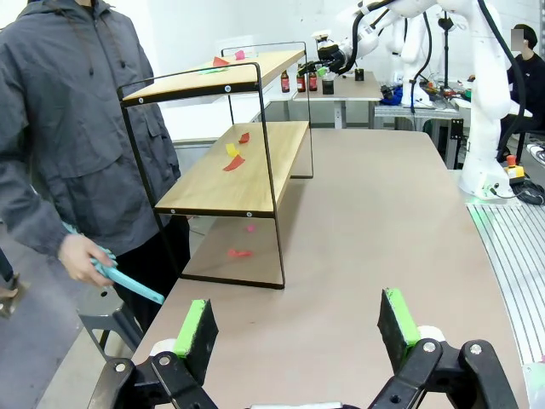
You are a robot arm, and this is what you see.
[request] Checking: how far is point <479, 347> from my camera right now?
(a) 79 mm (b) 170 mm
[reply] a
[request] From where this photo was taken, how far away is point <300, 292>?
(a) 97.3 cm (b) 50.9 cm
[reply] b
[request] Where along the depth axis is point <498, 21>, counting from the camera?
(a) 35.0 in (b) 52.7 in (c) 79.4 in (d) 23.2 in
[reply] d
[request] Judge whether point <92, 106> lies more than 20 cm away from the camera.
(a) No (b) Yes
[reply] b
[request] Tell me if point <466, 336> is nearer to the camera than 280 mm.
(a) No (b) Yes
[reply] a
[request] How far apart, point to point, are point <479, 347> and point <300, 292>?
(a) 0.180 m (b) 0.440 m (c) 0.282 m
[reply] b
